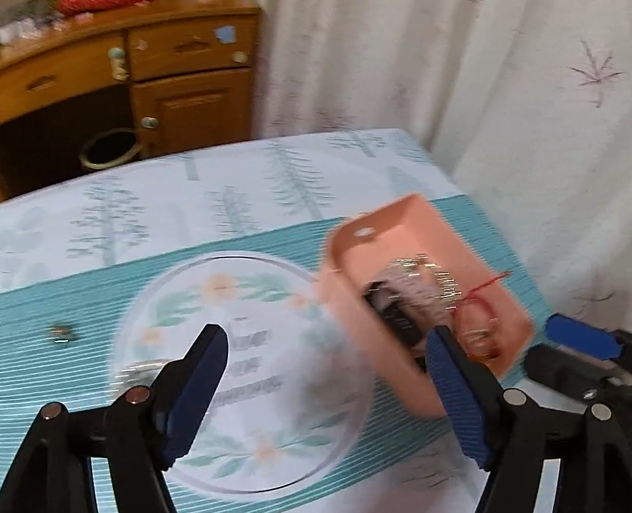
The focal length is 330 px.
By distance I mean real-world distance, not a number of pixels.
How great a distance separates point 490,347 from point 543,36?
31.4cm

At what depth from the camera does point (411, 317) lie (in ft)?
0.859

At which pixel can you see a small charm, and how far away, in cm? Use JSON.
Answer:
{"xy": [60, 335], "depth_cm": 20.6}

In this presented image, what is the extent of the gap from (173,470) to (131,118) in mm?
872

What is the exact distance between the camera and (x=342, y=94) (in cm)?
60.0

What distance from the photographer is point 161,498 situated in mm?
45

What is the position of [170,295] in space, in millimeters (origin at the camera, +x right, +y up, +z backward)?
(-121, -33, -252)

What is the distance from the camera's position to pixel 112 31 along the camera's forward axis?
1.704 feet

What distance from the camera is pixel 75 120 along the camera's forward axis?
662 millimetres

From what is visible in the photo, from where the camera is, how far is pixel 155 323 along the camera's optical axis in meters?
0.235

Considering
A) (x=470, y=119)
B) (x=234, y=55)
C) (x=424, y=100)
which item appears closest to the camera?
(x=470, y=119)

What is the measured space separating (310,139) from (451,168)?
0.210m

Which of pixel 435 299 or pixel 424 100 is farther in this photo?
pixel 424 100

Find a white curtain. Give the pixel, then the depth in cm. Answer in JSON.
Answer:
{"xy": [537, 71], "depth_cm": 23.9}

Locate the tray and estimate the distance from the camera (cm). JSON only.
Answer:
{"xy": [377, 231], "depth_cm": 31.7}

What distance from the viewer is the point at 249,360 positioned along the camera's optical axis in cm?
23.4

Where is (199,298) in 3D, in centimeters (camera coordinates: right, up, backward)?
(-9.6, -3.5, -25.6)

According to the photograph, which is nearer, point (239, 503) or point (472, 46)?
point (239, 503)

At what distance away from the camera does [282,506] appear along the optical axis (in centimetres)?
17.3

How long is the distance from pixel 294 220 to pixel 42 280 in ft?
0.863
